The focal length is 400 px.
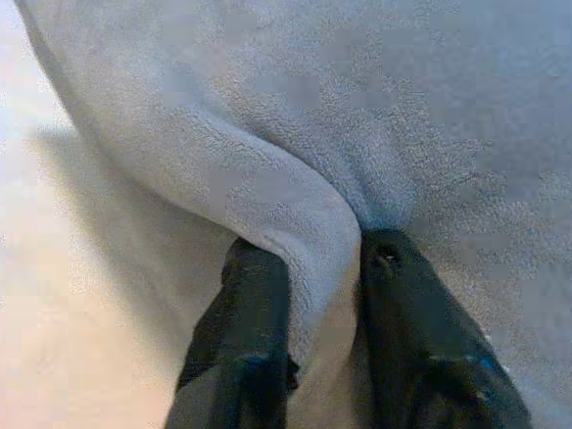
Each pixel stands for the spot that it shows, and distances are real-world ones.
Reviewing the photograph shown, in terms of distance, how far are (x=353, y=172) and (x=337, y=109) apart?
0.015 m

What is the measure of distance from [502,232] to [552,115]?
2.6 cm

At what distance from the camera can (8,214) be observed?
0.886 ft

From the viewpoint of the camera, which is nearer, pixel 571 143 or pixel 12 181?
pixel 571 143

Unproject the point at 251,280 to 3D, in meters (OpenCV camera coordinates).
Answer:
(-0.006, 0.012, 0.070)

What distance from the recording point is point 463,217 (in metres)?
0.089

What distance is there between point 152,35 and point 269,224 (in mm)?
70

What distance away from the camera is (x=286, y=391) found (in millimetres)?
65

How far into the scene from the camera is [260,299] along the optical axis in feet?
0.216

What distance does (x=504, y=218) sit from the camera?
0.087 metres

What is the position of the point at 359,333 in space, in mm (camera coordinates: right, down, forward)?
(15, 24, 79)

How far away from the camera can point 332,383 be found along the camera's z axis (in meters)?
0.075

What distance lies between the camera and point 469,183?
87mm

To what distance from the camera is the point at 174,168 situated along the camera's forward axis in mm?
91

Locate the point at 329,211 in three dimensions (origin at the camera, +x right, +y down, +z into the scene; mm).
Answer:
(9, -1, 83)

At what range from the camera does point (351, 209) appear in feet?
0.290

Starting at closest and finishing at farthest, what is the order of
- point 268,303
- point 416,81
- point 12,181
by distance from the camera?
1. point 268,303
2. point 416,81
3. point 12,181

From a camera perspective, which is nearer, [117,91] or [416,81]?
[416,81]

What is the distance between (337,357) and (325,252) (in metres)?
0.020

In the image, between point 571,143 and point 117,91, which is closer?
point 571,143

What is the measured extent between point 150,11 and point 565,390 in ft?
0.452

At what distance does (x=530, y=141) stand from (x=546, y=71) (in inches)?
0.54

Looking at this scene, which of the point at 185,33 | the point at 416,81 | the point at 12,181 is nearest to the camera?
the point at 416,81
